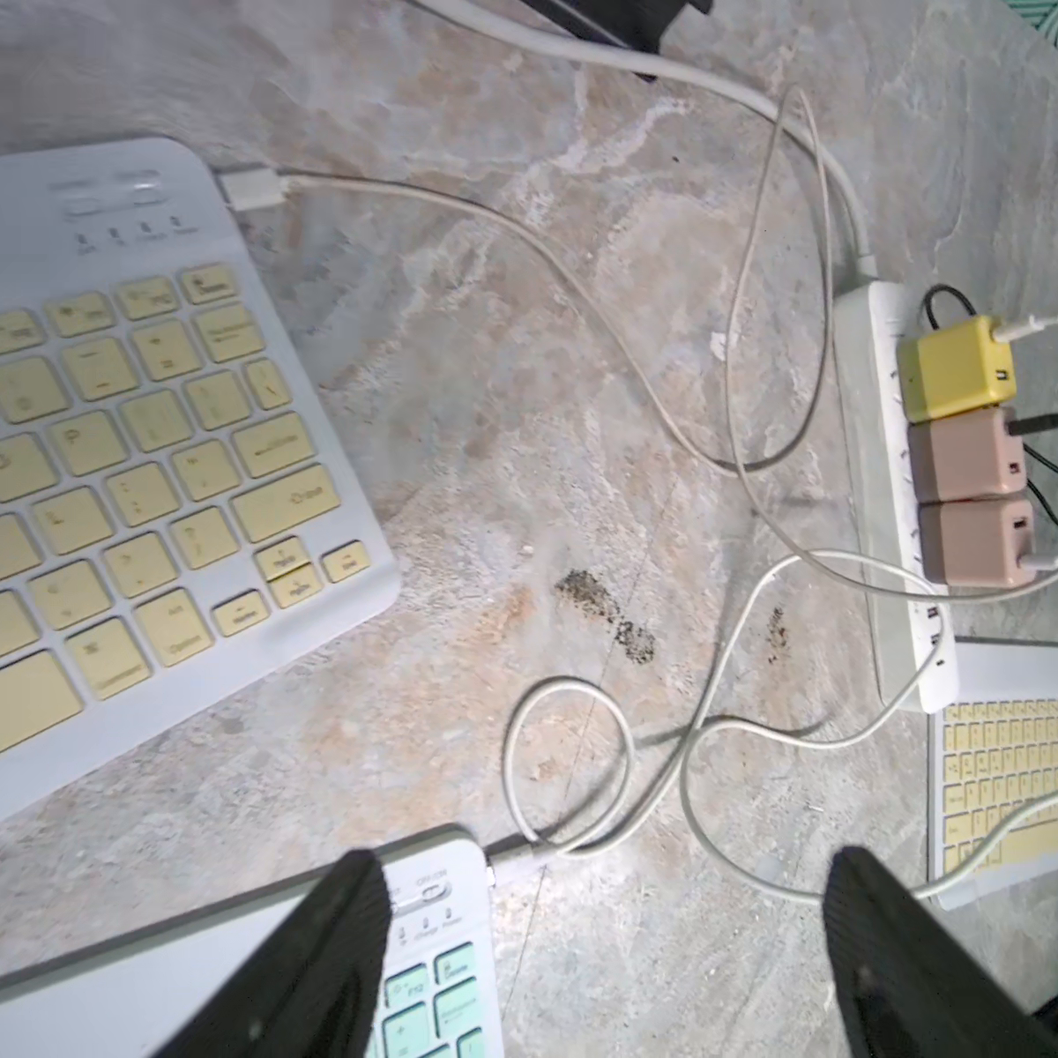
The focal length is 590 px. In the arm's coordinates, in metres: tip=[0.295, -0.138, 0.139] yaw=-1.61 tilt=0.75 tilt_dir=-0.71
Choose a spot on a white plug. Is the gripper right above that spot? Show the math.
White plug: at (514, 858)
Spot straight below the gripper: (410, 724)
Offset right in the picture ≈ 0.038 m
Offset up in the picture ≈ -0.050 m
Picture right, in the arm's axes = (cos(yaw), sin(yaw)) = (cos(-1.61), sin(-1.61)) = (-0.039, -0.999)
Picture up, in the arm's axes = (-sin(yaw), cos(yaw)) = (0.999, -0.039)
Move = offset right × picture right + offset up × picture up = 0.038 × (-0.039, -0.999) + (-0.050) × (0.999, -0.039) = (-0.051, -0.036) m
New position = tip + move = (0.295, -0.138) + (-0.051, -0.036) = (0.244, -0.174) m
Distance to move = √((-0.051)² + (-0.036)²) = 0.062 m
Lined up (within 0.02 m)? 0.062 ≥ 0.02, so no
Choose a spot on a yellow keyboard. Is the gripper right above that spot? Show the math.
Yellow keyboard: at (22, 474)
Spot straight below the gripper: (410, 724)
Offset right in the picture ≈ -0.109 m
Offset up in the picture ≈ 0.076 m
Picture right, in the arm's axes = (cos(yaw), sin(yaw)) = (cos(-1.61), sin(-1.61)) = (-0.039, -0.999)
Picture up, in the arm's axes = (-sin(yaw), cos(yaw)) = (0.999, -0.039)
Move = offset right × picture right + offset up × picture up = -0.109 × (-0.039, -0.999) + 0.076 × (0.999, -0.039) = (0.080, 0.106) m
New position = tip + move = (0.295, -0.138) + (0.080, 0.106) = (0.375, -0.032) m
Distance to move = √(0.080² + 0.106²) = 0.133 m
Lined up (within 0.02 m)? 0.133 ≥ 0.02, so no
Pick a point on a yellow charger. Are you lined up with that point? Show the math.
Yellow charger: at (954, 367)
Spot straight below the gripper: (410, 724)
Offset right in the picture ≈ 0.261 m
Offset up in the picture ≈ 0.153 m
Picture right, in the arm's axes = (cos(yaw), sin(yaw)) = (cos(-1.61), sin(-1.61)) = (-0.039, -0.999)
Picture up, in the arm's axes = (-sin(yaw), cos(yaw)) = (0.999, -0.039)
Move = offset right × picture right + offset up × picture up = 0.261 × (-0.039, -0.999) + 0.153 × (0.999, -0.039) = (0.143, -0.267) m
New position = tip + move = (0.295, -0.138) + (0.143, -0.267) = (0.438, -0.405) m
Distance to move = √(0.143² + (-0.267)²) = 0.303 m
Lined up (within 0.02 m)? 0.303 ≥ 0.02, so no
